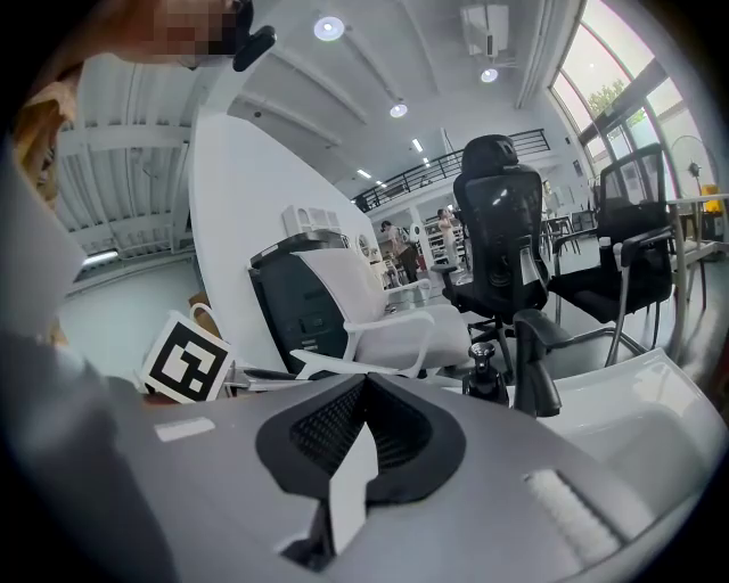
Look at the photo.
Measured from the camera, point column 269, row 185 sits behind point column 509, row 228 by 1.45 m.
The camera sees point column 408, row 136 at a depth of 4.49 m.
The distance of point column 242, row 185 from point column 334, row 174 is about 5.00 m.
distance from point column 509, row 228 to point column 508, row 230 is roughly 0.01 m
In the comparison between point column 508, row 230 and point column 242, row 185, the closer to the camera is point column 508, row 230.
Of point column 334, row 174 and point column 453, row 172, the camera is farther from point column 334, row 174.
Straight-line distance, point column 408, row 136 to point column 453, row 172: 1.97 m.
